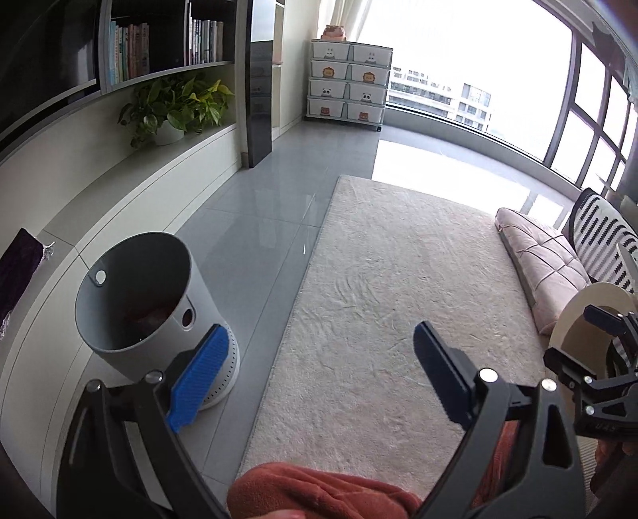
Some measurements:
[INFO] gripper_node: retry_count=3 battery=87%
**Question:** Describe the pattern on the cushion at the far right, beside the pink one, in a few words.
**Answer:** Black and white stripes

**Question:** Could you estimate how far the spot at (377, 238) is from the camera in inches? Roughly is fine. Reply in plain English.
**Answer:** The depth of the spot at (377, 238) is 32 inches.

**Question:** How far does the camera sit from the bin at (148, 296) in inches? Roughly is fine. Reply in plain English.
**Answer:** The bin at (148, 296) has a depth from the camera of 17 inches.

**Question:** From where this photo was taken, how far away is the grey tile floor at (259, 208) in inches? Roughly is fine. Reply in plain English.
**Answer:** The grey tile floor at (259, 208) appears at a camera distance of 36 inches.

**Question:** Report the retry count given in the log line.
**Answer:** 3 retries

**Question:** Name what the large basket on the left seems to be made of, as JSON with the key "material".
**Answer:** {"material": "plastic"}

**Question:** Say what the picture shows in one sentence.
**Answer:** A bright room with a large curved window, a pale rug on a shiny grey floor, a grey basket, a leafy plant, a set of drawers and cushions, with black gripper parts in the foreground.

